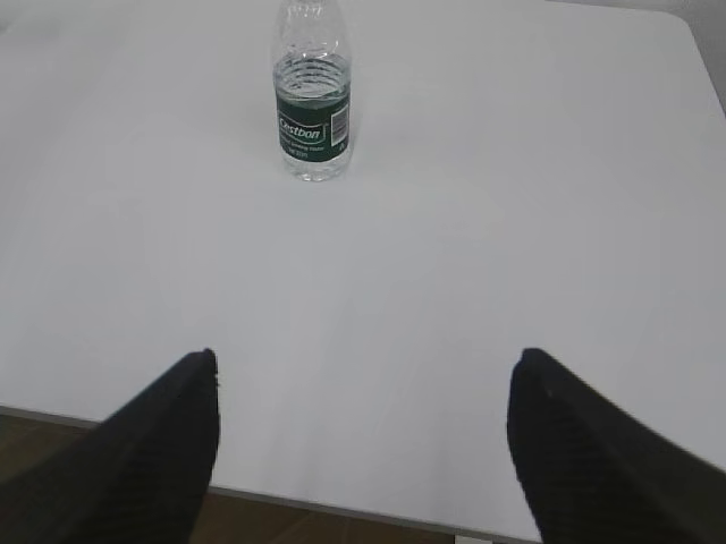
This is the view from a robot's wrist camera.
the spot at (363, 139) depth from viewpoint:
50.5 centimeters
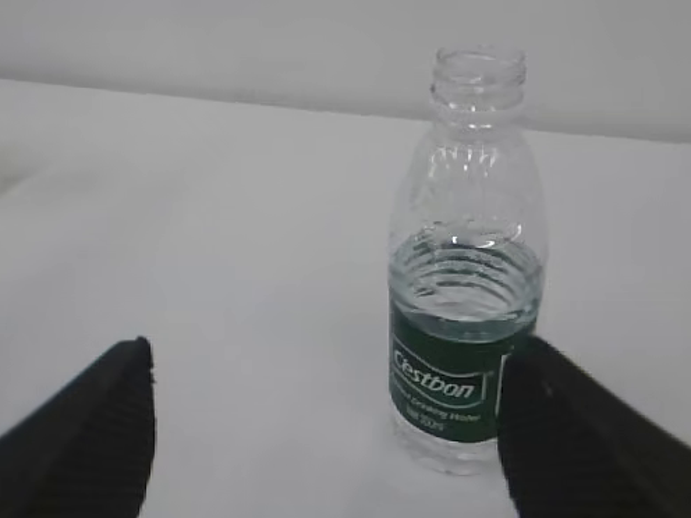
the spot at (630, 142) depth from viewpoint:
53.4 centimeters
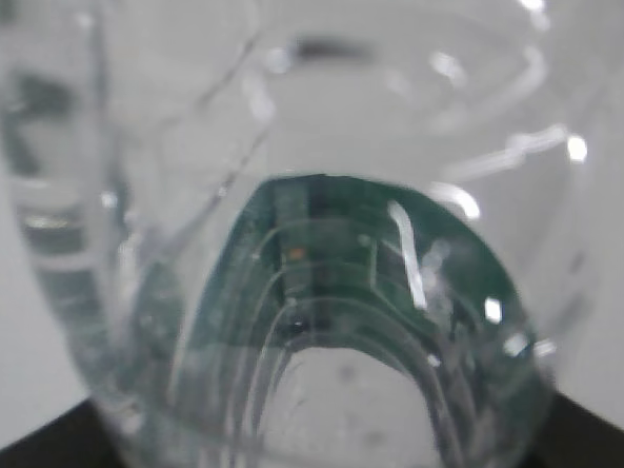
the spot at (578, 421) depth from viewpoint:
7.3 centimeters
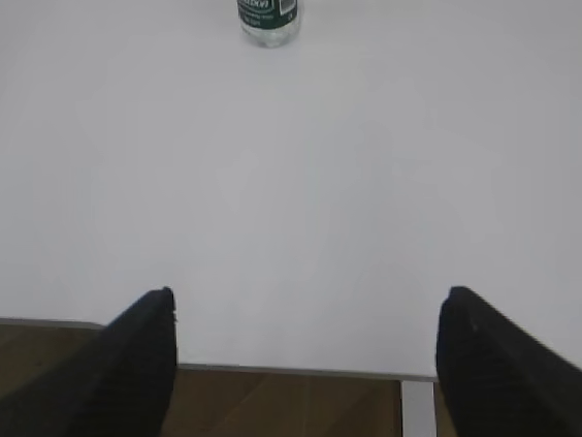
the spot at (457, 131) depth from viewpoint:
43.1 centimeters
